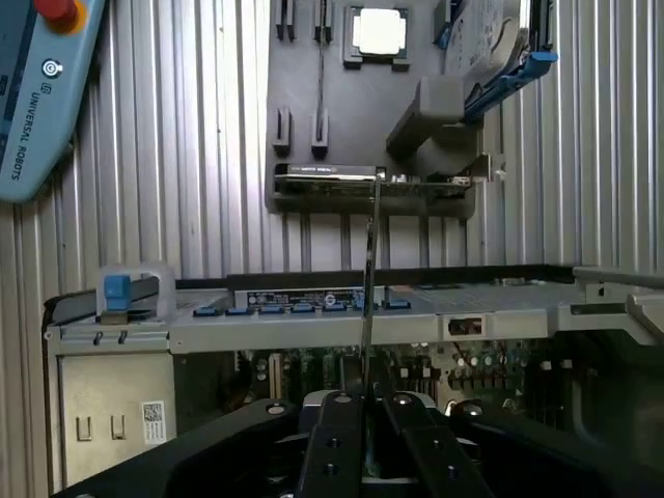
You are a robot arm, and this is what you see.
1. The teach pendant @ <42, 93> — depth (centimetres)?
35.8 centimetres
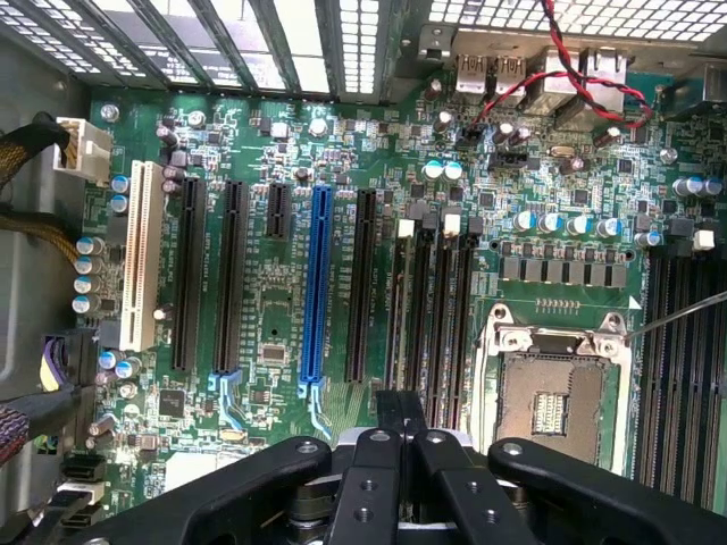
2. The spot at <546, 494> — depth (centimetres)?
9.5 centimetres
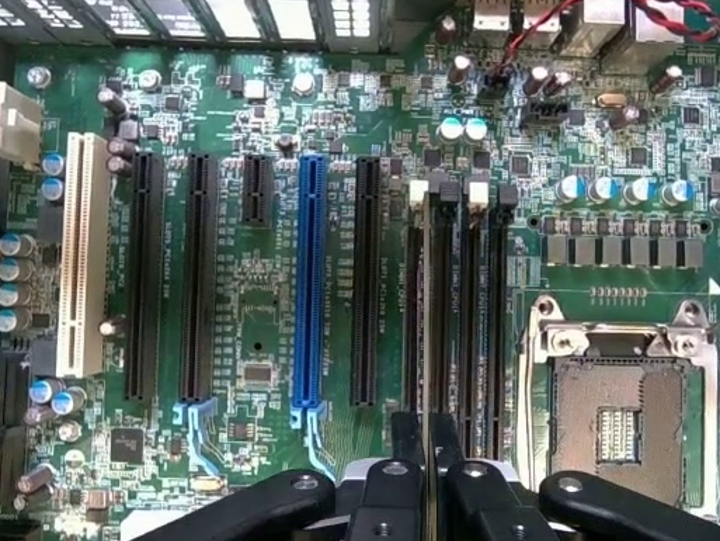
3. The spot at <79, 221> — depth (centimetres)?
19.7 centimetres
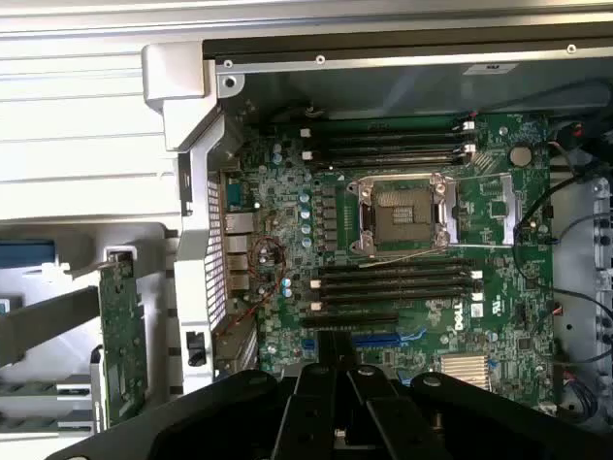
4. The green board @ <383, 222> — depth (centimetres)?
35.8 centimetres
